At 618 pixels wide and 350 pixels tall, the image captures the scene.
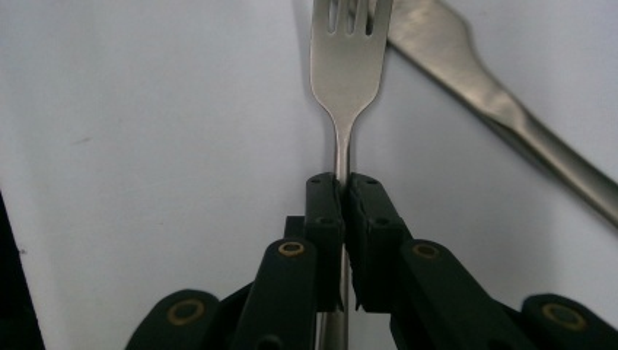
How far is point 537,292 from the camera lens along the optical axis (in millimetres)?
117

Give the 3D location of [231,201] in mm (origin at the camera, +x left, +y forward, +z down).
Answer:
(26, 108, 9)

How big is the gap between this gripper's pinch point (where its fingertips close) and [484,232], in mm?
56

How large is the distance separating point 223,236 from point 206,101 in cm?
4.6

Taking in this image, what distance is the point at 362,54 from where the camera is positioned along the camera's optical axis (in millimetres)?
84

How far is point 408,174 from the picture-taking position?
110 mm

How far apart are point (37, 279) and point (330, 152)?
4.30 inches

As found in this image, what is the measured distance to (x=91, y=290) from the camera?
0.359ft

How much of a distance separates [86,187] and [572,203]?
170mm

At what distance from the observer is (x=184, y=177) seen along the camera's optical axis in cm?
10.7

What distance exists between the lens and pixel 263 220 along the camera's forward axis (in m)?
0.110

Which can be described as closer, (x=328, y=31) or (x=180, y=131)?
(x=328, y=31)

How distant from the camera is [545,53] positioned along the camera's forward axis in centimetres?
10.8

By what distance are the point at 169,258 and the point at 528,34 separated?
0.475ft

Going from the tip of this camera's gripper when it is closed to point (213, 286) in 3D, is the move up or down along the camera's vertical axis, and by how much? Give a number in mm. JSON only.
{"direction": "down", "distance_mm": 33}

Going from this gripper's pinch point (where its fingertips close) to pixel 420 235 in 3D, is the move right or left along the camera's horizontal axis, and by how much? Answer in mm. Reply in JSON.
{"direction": "right", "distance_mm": 31}

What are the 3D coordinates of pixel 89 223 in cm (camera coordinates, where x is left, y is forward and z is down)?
(7.4, 10.7, 1.7)

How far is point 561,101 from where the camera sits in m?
0.110

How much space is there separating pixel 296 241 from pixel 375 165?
0.050 meters

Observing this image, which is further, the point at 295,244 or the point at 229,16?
the point at 229,16

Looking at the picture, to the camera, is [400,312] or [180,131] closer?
[400,312]

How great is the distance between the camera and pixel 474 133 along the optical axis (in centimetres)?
10.9

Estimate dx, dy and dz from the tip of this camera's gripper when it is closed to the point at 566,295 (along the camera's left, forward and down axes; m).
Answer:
(-0.088, 0.005, 0.038)

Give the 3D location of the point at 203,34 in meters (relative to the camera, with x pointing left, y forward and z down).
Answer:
(0.034, 0.102, -0.046)

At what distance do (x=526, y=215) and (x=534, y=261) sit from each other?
0.059ft
